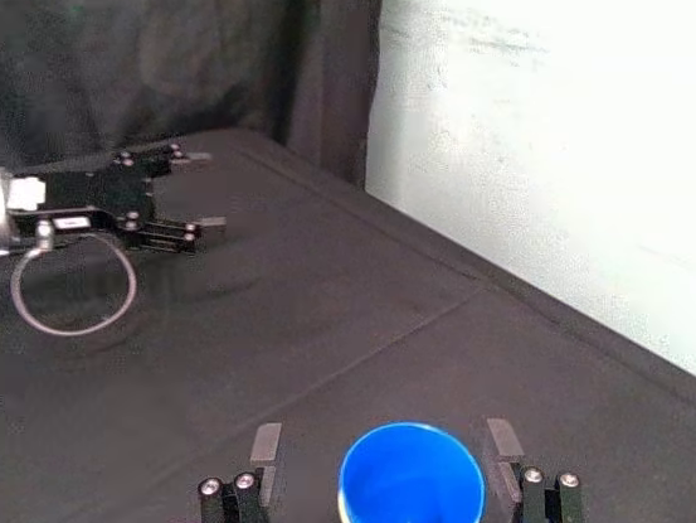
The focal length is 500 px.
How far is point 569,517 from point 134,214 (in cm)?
34.0

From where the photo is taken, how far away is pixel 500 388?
1.250 ft

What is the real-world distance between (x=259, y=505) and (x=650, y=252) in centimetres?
66.5

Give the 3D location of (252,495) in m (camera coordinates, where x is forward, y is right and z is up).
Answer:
(0.146, -0.029, -0.071)

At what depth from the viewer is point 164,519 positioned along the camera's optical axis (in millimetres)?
290

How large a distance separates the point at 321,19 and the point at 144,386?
2.177ft

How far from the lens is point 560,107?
0.69m

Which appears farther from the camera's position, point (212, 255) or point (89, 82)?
point (89, 82)

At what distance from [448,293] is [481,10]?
1.616 feet

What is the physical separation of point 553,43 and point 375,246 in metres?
0.39

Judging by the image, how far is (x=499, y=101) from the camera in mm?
769

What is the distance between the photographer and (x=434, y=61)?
33.42 inches

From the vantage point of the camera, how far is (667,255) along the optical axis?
2.069 feet

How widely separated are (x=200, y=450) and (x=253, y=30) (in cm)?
67.3

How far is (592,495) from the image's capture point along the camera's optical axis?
30.6cm

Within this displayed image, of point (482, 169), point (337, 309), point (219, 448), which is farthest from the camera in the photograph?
point (482, 169)

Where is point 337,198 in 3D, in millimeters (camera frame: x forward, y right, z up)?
(653, -13, 82)

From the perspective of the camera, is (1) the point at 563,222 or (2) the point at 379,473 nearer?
(2) the point at 379,473

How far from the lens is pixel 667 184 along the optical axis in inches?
23.90

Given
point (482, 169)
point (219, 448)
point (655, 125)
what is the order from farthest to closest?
point (482, 169)
point (655, 125)
point (219, 448)

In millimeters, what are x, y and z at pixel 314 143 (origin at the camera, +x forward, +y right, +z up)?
(930, -63, 219)

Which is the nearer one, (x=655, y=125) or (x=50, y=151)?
(x=655, y=125)

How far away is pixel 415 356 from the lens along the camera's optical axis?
0.41m
